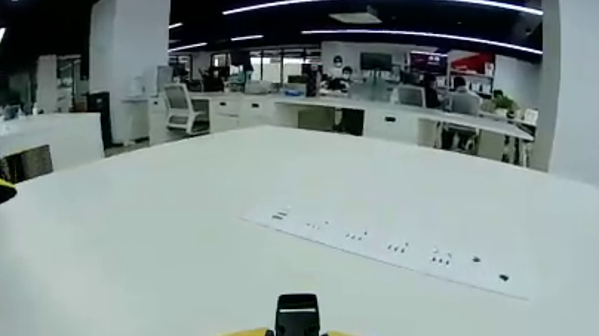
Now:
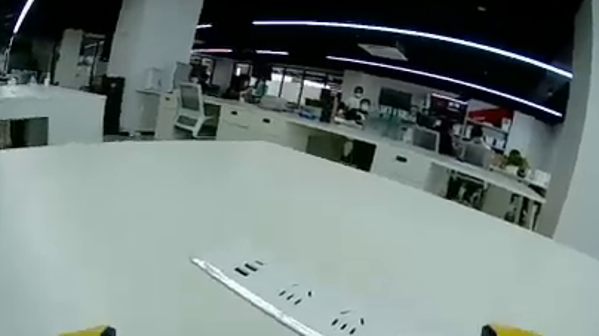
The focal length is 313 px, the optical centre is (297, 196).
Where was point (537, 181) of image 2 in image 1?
[527, 120]
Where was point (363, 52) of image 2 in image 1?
[337, 22]
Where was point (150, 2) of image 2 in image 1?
[118, 13]
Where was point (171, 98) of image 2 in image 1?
[158, 101]
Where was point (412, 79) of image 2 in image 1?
[389, 39]
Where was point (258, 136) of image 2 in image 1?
[251, 122]
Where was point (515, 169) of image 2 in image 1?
[504, 111]
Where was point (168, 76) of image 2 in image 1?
[151, 81]
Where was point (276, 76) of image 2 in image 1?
[255, 60]
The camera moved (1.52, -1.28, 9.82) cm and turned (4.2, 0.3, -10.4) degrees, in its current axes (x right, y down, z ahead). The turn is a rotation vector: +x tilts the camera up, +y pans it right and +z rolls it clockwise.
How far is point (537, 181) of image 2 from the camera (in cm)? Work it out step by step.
In image 1: (527, 120)
Lens distortion: too large to triangulate
Estimated depth ≈ 356.1 cm
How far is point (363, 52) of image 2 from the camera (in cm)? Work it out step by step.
In image 1: (337, 22)
Lens distortion: too large to triangulate
Estimated depth ≈ 453.2 cm
